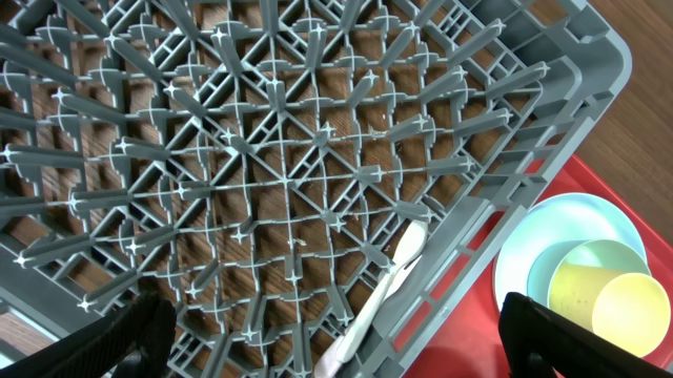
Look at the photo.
The side offset from the fingertips to the dishwasher rack @ (317, 158) works out to 21 mm left.
Ignoring sideways offset, the dishwasher rack @ (317, 158) is ahead of the fingertips along the approach axis by 251 mm.
